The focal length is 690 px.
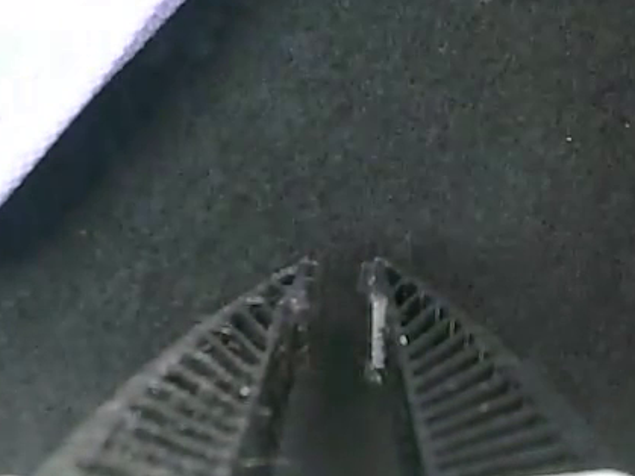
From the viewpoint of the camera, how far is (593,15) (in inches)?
6.13

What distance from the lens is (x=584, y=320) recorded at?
0.155 metres

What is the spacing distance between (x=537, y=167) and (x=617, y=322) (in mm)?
40

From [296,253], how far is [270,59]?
1.70 inches

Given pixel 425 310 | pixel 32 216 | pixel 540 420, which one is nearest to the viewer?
pixel 540 420

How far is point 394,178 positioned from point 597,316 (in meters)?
0.057

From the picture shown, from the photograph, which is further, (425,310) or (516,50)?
(516,50)

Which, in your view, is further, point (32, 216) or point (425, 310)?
point (32, 216)

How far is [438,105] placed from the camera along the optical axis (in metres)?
0.152

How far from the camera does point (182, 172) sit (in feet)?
0.489

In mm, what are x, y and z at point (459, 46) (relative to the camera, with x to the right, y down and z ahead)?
(33, -44, 154)

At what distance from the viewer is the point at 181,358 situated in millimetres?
112

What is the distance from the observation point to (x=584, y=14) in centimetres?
15.6

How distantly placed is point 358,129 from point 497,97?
0.033 meters

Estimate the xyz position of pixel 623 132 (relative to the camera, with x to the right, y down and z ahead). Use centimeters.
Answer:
(7.2, -2.5, 15.6)

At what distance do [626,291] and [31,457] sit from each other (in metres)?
0.133

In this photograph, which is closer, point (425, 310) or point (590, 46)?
point (425, 310)

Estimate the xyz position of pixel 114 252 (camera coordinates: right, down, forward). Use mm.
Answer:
(-43, 3, 149)

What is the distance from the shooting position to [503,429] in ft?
0.315

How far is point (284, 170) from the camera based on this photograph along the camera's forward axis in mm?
150

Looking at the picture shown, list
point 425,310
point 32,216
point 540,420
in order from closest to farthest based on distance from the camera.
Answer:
point 540,420
point 425,310
point 32,216

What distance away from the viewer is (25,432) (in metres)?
0.147

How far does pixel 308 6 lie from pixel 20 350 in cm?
9.4
